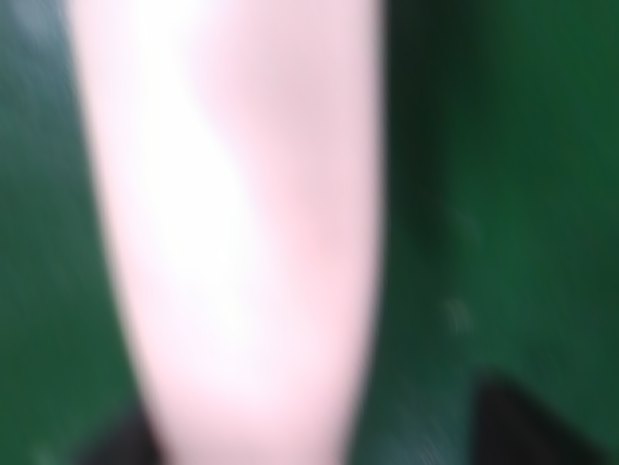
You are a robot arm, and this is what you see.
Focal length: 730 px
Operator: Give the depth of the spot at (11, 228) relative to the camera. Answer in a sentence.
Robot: The spot at (11, 228) sits about 0.164 metres away.
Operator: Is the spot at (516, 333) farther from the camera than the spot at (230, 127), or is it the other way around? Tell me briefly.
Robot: Probably the spot at (516, 333).
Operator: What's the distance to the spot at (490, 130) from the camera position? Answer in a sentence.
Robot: The camera is 0.154 metres from the spot at (490, 130).
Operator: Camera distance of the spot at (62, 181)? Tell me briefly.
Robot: 0.160 metres from the camera.
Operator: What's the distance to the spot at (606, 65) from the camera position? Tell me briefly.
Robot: Roughly 0.151 metres from the viewpoint.
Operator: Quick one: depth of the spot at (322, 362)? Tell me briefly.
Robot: Maybe 0.106 metres.
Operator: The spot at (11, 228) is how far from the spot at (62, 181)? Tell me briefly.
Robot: About 0.016 metres.
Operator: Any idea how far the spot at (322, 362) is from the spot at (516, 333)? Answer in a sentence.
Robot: It comes to 0.076 metres.
